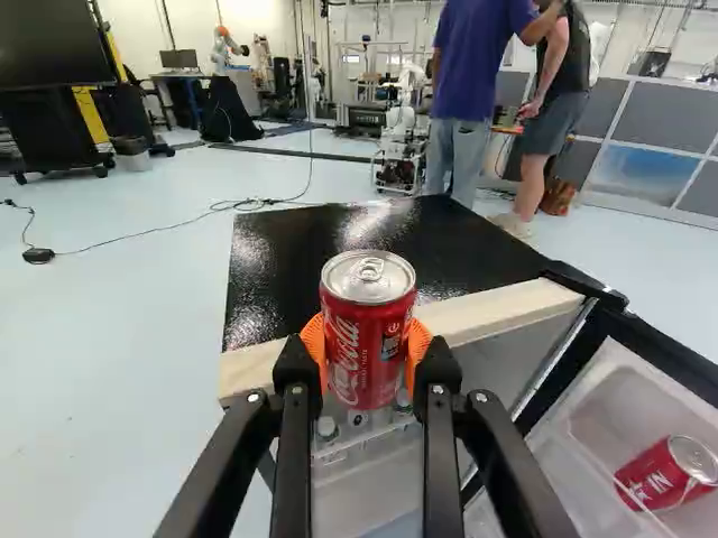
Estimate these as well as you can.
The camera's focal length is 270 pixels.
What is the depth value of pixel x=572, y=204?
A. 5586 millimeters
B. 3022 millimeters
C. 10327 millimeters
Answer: B. 3022 millimeters
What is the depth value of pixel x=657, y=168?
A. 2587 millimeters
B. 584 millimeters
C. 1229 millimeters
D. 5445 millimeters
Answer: A. 2587 millimeters
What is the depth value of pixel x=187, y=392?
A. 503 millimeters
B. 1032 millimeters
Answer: B. 1032 millimeters
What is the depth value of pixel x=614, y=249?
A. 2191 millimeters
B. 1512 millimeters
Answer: A. 2191 millimeters
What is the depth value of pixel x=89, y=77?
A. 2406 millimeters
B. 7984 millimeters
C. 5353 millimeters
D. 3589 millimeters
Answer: A. 2406 millimeters
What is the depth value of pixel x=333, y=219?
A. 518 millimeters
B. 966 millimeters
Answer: A. 518 millimeters
